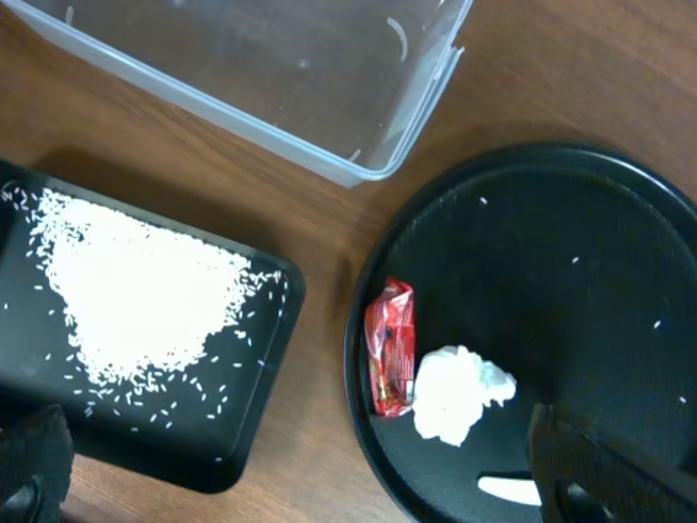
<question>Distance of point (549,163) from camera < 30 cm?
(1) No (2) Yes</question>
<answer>1</answer>
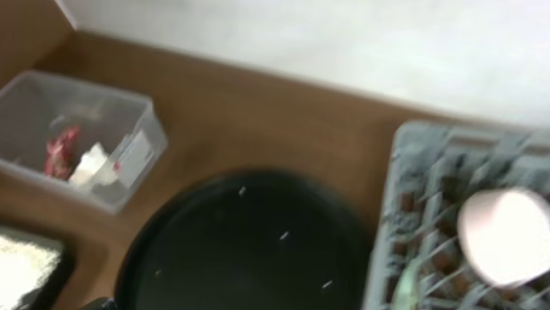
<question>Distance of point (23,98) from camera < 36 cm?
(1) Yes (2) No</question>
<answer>2</answer>
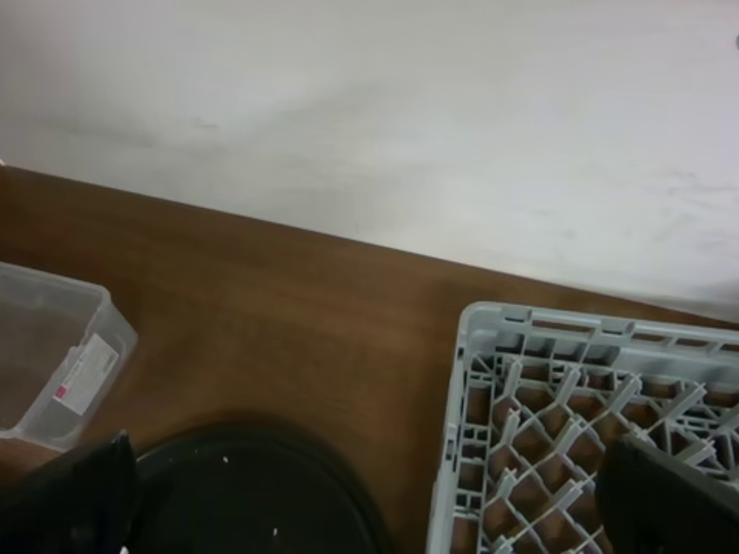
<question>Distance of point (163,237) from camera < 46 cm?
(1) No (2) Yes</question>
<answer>1</answer>
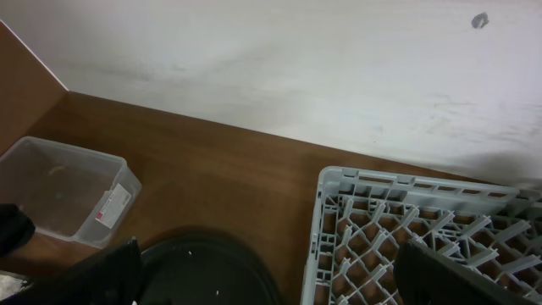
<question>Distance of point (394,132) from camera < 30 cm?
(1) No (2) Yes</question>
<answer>1</answer>
